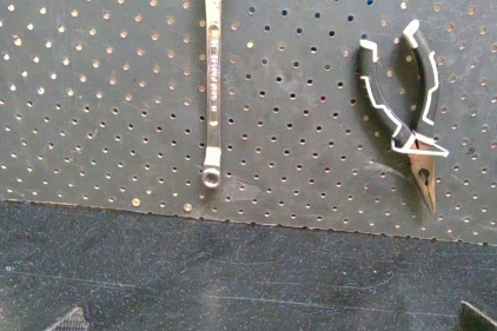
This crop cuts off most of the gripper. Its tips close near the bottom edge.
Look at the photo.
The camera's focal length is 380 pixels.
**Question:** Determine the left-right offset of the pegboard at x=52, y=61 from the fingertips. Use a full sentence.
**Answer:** The left-right offset of the pegboard at x=52, y=61 with respect to the end effector is 7.7 inches to the left.

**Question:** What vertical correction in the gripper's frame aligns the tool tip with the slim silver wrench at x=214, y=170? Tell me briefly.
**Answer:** Move the gripper 2.5 inches down.

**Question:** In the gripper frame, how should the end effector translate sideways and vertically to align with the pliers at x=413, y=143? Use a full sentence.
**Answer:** Move the gripper 4.4 inches to the right and 1.4 inches down.

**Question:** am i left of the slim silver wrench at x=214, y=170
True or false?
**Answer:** False

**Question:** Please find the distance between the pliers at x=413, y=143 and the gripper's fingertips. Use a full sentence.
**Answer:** The pliers at x=413, y=143 are located 10.6 inches from the end effector's fingertips.

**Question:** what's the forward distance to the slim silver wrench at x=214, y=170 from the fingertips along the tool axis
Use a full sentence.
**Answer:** Depth-wise, along the approach, the slim silver wrench at x=214, y=170 lies in front of the fingers by 9.3 inches.

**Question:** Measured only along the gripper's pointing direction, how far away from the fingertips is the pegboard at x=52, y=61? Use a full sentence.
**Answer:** Along the gripper's pointing direction, the pegboard at x=52, y=61 lies ahead of the fingertips by 10.0 inches.

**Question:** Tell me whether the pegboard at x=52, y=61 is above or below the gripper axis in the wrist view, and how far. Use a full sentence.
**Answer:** To line the gripper up with the pegboard at x=52, y=61 in its own frame, it must move 1.0 inches up.

